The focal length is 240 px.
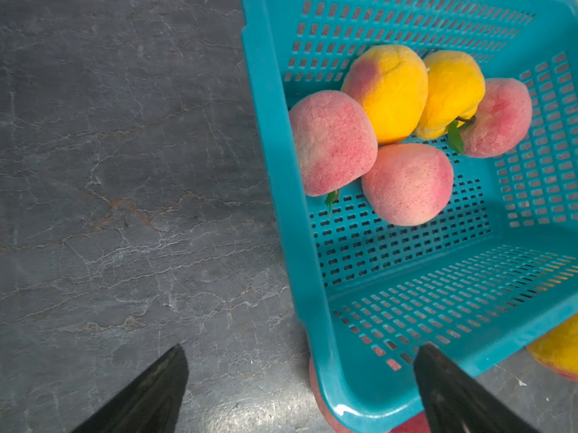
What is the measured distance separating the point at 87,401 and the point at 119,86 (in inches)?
8.57

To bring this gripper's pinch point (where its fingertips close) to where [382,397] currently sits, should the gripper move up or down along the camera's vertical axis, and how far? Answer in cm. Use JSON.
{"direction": "down", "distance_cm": 3.7}

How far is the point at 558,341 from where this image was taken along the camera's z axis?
10.50 inches

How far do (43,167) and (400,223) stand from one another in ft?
0.894

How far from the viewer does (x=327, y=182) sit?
0.568 feet

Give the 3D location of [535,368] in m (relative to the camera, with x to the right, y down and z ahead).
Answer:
(0.325, 0.187, 0.301)

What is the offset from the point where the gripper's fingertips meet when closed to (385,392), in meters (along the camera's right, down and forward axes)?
(0.047, 0.037, 0.032)

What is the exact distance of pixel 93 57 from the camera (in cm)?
19.7

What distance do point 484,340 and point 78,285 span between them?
27.7 cm

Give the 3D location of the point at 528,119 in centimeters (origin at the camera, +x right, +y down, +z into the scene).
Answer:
(24.6, -9.4, 23.8)

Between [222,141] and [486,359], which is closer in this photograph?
[486,359]

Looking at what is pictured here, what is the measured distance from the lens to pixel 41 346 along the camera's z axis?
16.8 cm

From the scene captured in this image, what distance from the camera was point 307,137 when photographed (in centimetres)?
16.3

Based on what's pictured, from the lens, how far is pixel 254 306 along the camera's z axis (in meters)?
0.210

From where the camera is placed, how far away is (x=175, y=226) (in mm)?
200

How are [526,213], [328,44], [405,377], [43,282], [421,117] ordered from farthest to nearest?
[526,213] > [421,117] > [328,44] > [43,282] > [405,377]

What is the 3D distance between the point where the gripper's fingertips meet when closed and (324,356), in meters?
0.025

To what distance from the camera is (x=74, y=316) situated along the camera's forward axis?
0.175m

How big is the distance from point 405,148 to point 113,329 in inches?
10.20

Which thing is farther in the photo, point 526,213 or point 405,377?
point 526,213

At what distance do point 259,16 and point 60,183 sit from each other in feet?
0.573

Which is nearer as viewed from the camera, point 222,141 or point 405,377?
point 405,377

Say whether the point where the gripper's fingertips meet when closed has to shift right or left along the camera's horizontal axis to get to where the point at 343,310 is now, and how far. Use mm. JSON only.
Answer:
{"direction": "right", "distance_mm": 42}

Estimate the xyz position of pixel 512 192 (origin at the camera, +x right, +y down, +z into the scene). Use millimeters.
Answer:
(280, -28, 290)

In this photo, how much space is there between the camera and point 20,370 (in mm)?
164

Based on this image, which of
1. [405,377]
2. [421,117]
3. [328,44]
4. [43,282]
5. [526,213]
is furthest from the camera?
[526,213]

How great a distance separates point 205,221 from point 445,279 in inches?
9.08
